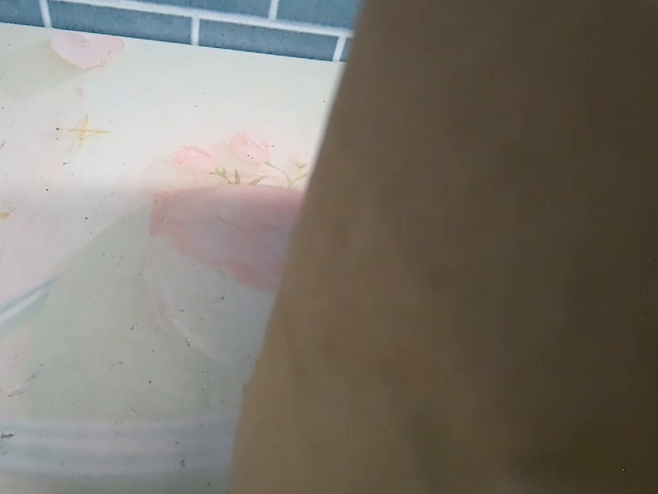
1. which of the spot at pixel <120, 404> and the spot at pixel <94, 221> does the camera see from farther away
The spot at pixel <94, 221>.
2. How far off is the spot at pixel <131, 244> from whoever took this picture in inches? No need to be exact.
8 in.
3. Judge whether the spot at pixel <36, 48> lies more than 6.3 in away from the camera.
Yes.
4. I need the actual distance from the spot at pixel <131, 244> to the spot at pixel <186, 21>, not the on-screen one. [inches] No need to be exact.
10 in.
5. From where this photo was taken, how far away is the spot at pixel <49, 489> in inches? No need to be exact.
5 in.
